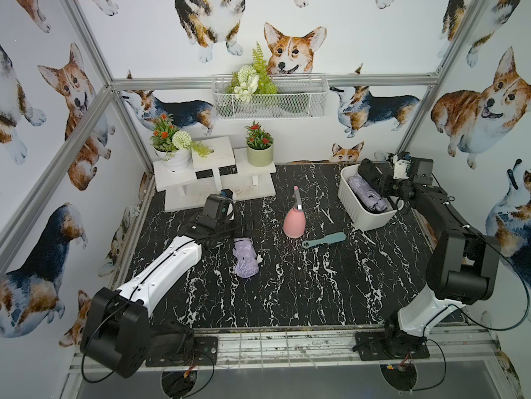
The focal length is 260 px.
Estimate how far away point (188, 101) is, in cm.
102.1
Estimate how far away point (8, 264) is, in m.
0.521
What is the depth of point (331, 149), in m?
1.230
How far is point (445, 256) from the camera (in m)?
0.486
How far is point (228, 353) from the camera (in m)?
0.758
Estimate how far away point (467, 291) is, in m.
0.484
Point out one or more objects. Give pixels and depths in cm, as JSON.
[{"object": "green pot red flowers", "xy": [259, 144], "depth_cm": 92.7}, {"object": "fern and white flowers", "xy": [249, 81], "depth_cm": 80.7}, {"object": "white pot red flowers", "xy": [173, 145], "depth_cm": 89.7}]
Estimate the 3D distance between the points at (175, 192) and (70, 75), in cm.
53.1
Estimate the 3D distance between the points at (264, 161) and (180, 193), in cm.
39.5
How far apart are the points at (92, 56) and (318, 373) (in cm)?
119.3
